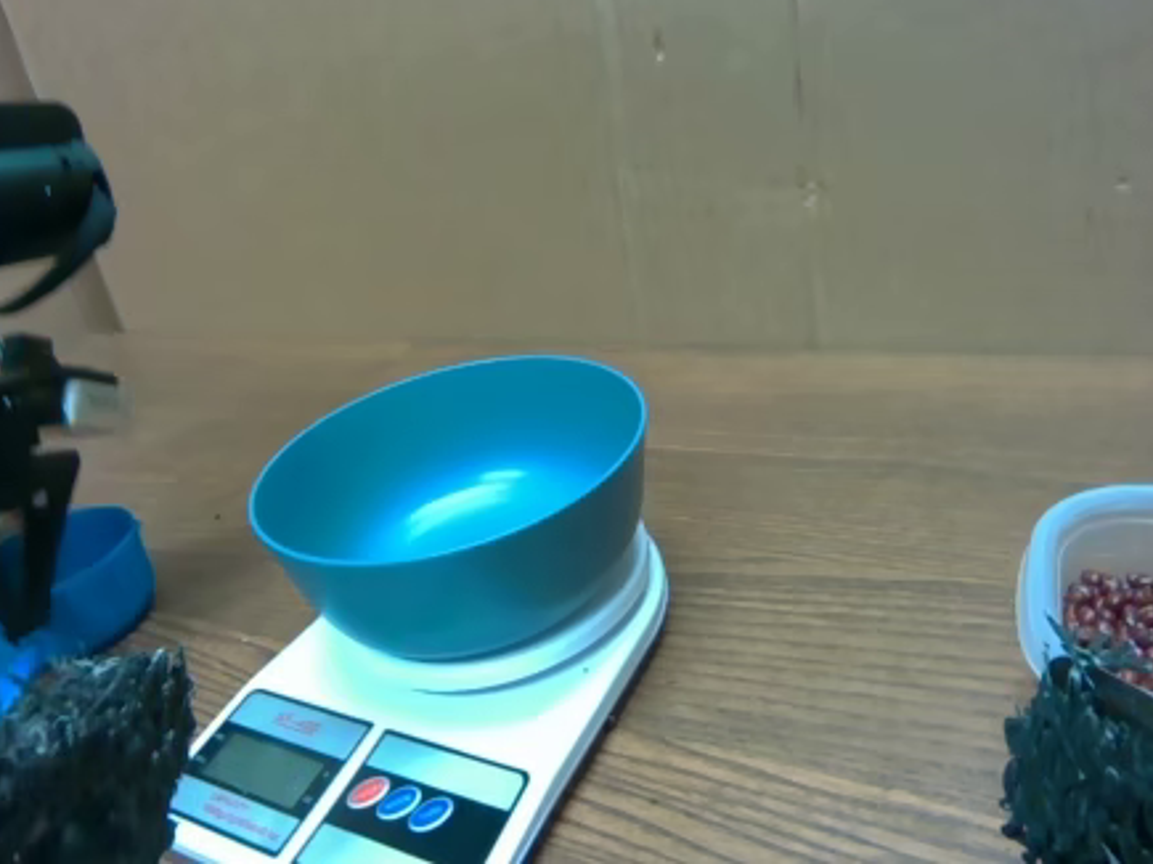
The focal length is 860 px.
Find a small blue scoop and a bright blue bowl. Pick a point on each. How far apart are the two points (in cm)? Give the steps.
Small blue scoop: at (102, 581), depth ≈ 42.6 cm
Bright blue bowl: at (449, 504), depth ≈ 43.3 cm
Gap across the image ≈ 17.7 cm
Depth gap = 43.3 − 42.6 = 0.7 cm
Straight-line distance = √(gap across the image² + depth gap²) = √(17.7² + 0.7²) = 17.7 cm
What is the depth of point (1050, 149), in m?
0.53
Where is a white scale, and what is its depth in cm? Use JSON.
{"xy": [372, 759], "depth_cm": 31.8}
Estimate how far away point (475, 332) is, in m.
0.78
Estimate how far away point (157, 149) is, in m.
0.85
